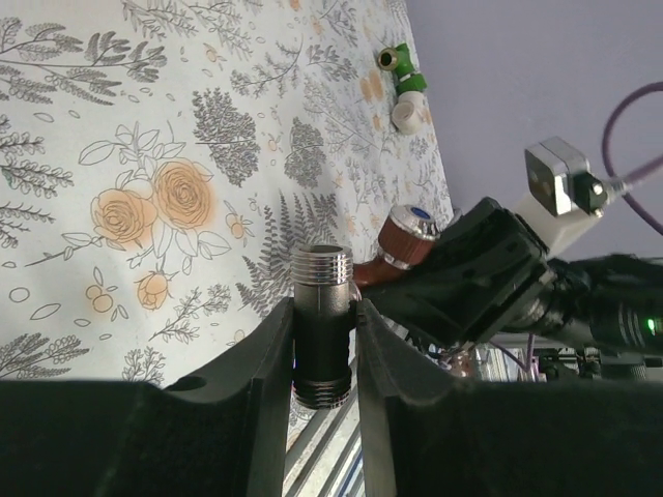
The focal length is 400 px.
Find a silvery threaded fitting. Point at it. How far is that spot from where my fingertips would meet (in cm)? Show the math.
Where the fingertips would meet: at (323, 304), depth ~ 14.9 cm
Silvery threaded fitting: at (321, 268), depth ~ 12.2 cm
Forward = object depth - fingertip depth = 12.2 - 14.9 = -2.7 cm
Right of the fingertips ~ 0.0 cm
Down from the fingertips ~ -1.4 cm
Total distance = sqrt(forward**2 + right**2 + down**2) = sqrt((-2.7)**2 + 0.0**2 + (-1.4)**2) = 3.0 cm
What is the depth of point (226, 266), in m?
0.24
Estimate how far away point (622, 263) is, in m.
0.34
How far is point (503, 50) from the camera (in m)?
0.68
